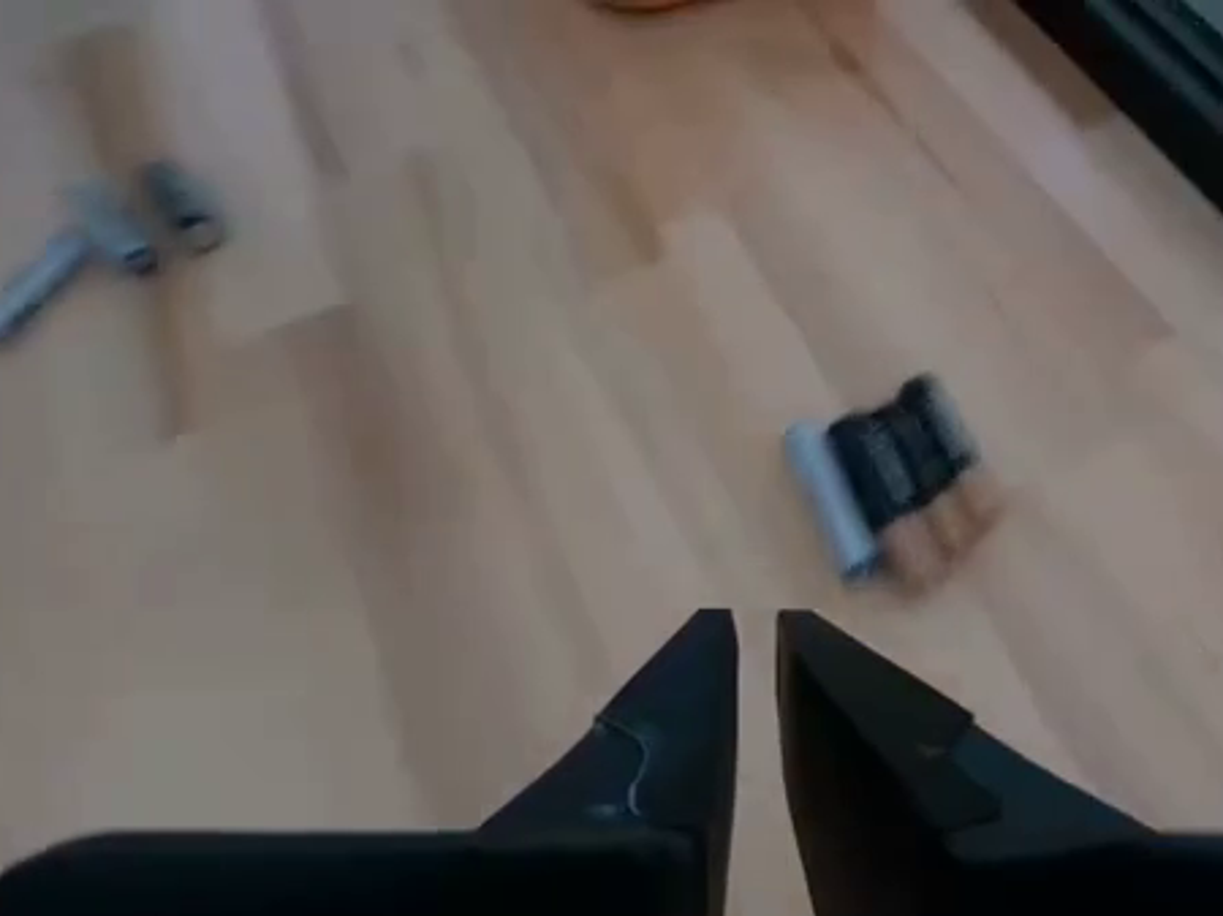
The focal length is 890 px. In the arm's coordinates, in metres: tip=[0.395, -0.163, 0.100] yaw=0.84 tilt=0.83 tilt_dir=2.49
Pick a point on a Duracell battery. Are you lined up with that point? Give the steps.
Duracell battery: at (862, 438)
Where the gripper would land if it went straight down: (748, 785)
Error right in the image: about 0.033 m
Error up in the image: about 0.083 m
Image right, in the arm's axes = (cos(yaw), sin(yaw)) = (cos(0.84), sin(0.84)) = (0.667, 0.745)
Image up, in the arm's axes = (-sin(yaw), cos(yaw)) = (-0.745, 0.667)
Move = error right * image right + error up * image up = 0.033 * (0.667, 0.745) + 0.083 * (-0.745, 0.667) = (-0.040, 0.080) m
New position = tip + move = (0.395, -0.163) + (-0.040, 0.080) = (0.355, -0.083) m
Distance to move = sqrt((-0.040)^2 + 0.080^2) = 0.089 m
Lined up (within 0.02 m)? 0.089 >= 0.02, so no
